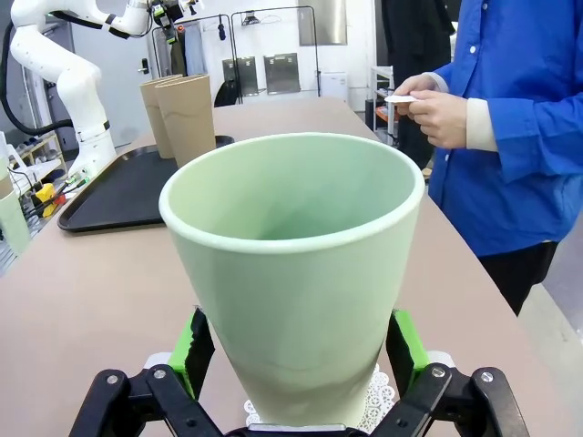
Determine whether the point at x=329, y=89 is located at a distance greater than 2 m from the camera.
Yes
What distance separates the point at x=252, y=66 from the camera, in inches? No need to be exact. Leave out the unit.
149
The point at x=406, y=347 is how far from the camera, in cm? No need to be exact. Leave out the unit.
11
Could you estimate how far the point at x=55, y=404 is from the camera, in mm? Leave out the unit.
190
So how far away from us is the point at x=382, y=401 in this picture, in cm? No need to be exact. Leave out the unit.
19
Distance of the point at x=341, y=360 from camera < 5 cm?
No
